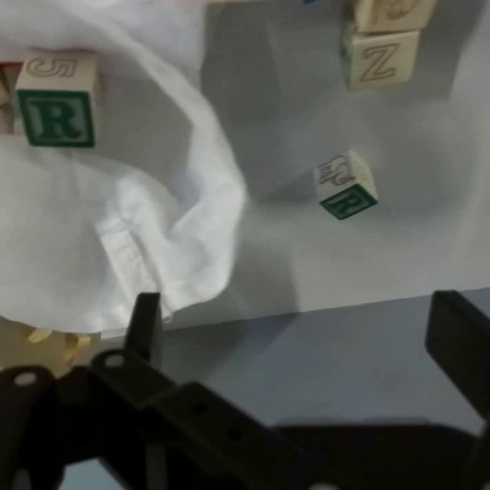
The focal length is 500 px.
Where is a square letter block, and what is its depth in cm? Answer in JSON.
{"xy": [56, 87], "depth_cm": 19.2}
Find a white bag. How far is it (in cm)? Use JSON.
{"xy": [59, 230], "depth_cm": 22.0}
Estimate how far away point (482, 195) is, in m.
0.38
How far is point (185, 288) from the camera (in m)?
0.20
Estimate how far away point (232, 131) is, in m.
0.32
